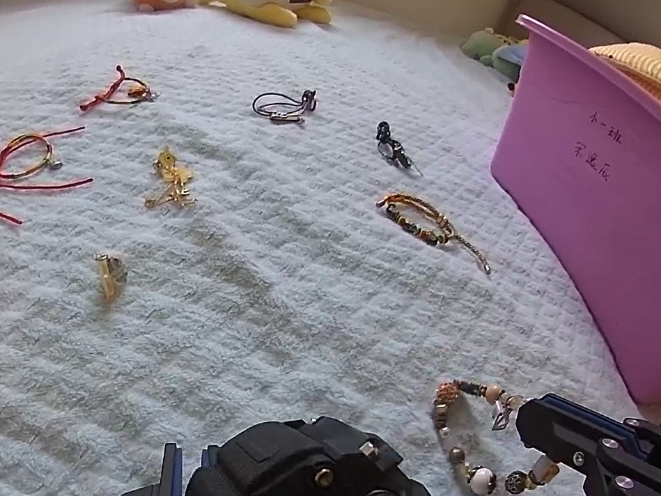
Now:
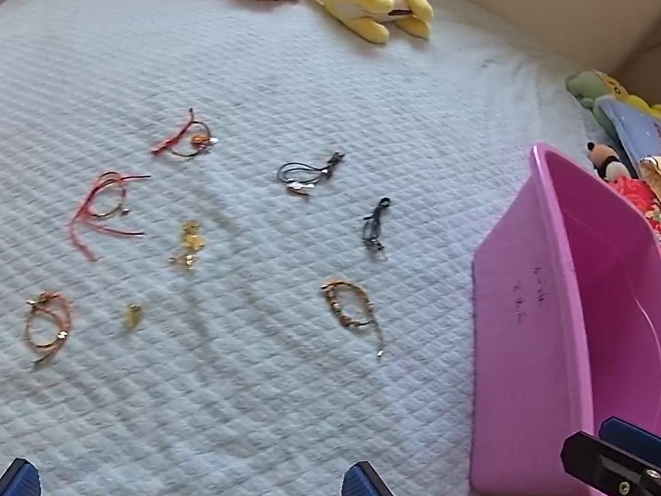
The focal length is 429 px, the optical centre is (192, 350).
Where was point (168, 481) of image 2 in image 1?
out of view
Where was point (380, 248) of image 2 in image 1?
[409, 165]
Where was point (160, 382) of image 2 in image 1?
[203, 384]
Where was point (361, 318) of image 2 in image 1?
[443, 232]
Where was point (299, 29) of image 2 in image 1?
[207, 21]
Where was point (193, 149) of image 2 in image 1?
[134, 97]
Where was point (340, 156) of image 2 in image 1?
[312, 93]
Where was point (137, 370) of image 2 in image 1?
[146, 372]
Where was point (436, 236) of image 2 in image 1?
[450, 154]
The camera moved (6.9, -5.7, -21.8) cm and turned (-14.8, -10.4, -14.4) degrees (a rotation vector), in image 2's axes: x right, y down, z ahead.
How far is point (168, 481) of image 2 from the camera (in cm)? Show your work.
Match in image 1: out of view, so can't triangulate
Estimated depth ≈ 36.1 cm
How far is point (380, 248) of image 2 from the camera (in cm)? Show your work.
Match in image 1: (409, 165)
Lens distortion: too large to triangulate
Estimated depth ≈ 44.0 cm
